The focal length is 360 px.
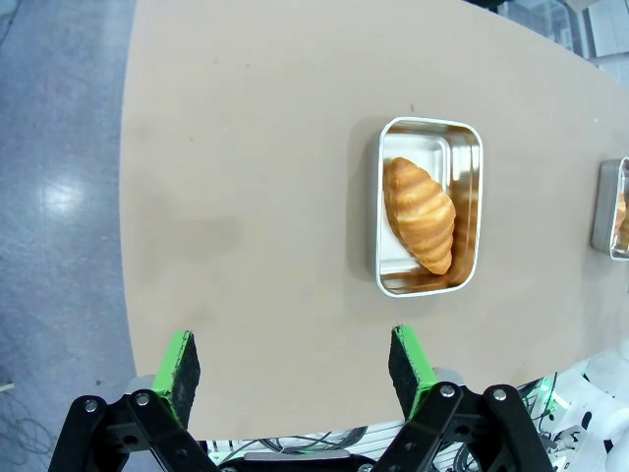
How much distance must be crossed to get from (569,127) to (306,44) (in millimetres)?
440

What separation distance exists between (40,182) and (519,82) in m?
1.47

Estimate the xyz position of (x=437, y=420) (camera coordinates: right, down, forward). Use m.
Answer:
(0.035, 0.047, 0.083)

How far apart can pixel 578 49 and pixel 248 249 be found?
2.33m

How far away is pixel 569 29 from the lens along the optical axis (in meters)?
1.43

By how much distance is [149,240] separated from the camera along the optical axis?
35.7 cm

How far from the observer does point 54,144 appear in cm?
106.3

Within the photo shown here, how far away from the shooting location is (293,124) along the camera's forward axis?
14.38 inches

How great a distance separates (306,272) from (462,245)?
19.0cm

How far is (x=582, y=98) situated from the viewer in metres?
0.45

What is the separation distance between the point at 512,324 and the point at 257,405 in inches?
15.88

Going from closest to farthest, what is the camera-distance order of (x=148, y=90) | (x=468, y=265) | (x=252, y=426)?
(x=148, y=90)
(x=468, y=265)
(x=252, y=426)

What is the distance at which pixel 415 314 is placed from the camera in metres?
0.45

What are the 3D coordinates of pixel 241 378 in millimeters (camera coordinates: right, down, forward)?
(-80, 164, 411)

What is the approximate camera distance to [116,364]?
4.128 feet

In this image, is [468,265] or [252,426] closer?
[468,265]

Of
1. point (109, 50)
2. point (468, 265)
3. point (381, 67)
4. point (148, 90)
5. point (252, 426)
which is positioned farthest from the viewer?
point (109, 50)

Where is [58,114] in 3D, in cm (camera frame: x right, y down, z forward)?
(-92.9, -48.2, 104.6)

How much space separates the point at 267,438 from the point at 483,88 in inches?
21.73

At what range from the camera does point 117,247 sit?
118.4 centimetres

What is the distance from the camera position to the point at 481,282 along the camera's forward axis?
460mm

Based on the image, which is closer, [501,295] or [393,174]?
[393,174]

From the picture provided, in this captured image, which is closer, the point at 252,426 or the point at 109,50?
the point at 252,426
